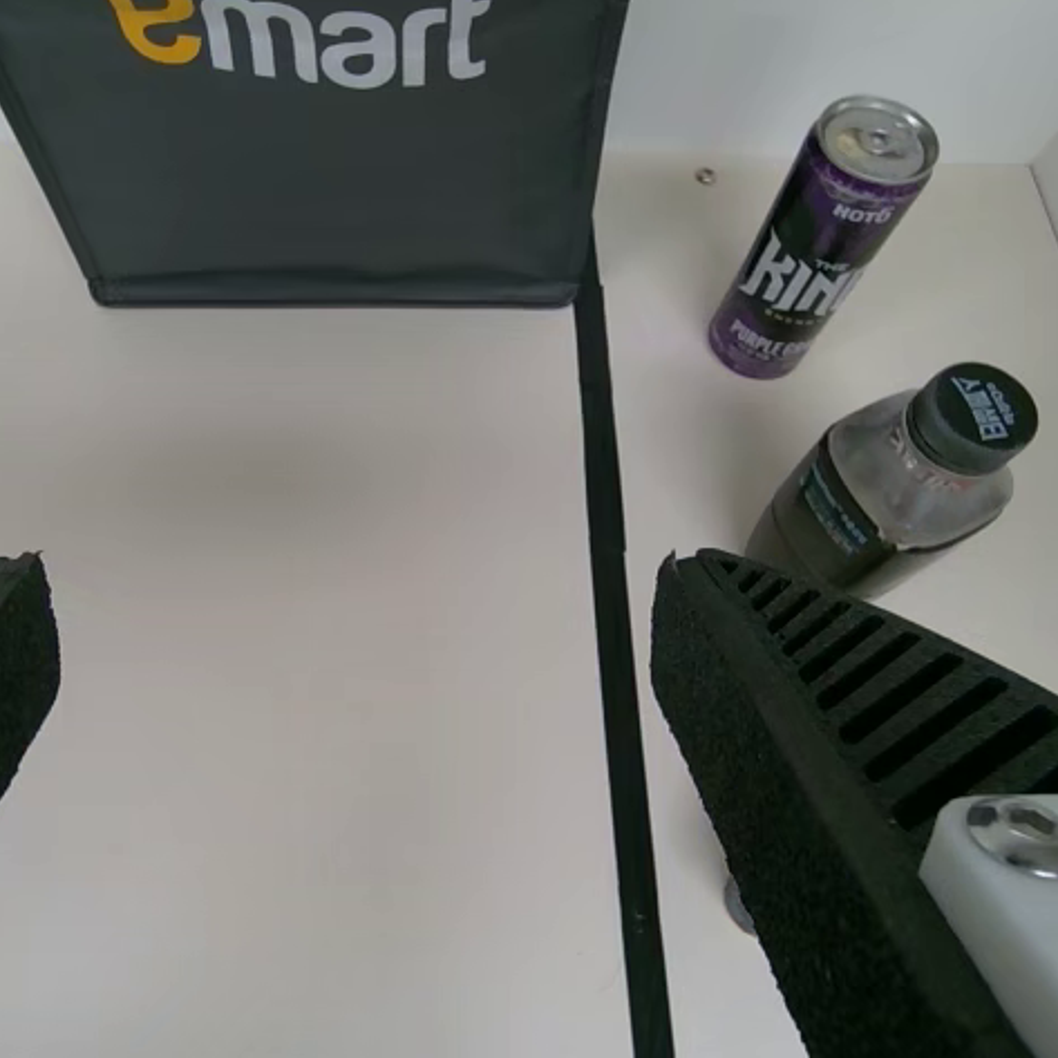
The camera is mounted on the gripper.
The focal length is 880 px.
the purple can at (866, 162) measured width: 5.2 centimeters
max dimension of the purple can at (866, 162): 15.5 centimeters
